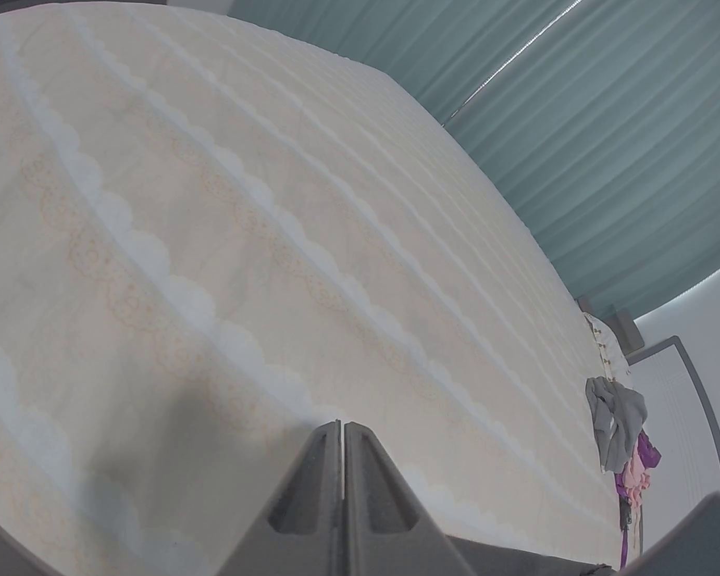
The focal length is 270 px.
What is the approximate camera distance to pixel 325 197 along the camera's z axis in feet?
0.65

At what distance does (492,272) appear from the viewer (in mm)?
372

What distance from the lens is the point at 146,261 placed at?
9.5 cm

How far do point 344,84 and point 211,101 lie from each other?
35.6 centimetres

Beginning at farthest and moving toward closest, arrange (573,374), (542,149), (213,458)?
(542,149), (573,374), (213,458)

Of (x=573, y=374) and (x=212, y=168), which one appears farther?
(x=573, y=374)

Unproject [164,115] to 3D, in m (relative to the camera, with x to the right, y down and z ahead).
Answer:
(-0.129, -0.116, 0.135)

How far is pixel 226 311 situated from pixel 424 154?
49.0cm

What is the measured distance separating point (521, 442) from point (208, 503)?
0.862 ft

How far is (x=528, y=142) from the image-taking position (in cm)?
115.4

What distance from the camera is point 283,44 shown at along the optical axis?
387 mm

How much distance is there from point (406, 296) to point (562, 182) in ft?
5.02

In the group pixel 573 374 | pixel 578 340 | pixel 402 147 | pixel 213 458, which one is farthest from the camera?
pixel 578 340

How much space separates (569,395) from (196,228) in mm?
570

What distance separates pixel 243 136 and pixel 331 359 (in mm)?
170

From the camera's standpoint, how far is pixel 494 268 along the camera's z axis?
0.39 m

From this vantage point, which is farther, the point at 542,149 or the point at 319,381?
the point at 542,149

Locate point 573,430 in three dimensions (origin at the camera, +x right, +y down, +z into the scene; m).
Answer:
(0.346, 0.226, 0.336)

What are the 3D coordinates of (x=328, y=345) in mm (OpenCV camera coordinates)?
(-16, 30, 137)

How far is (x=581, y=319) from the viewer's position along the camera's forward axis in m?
1.02

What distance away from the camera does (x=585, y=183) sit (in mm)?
1131

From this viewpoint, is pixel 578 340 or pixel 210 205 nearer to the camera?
pixel 210 205

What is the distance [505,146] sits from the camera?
121.1 cm
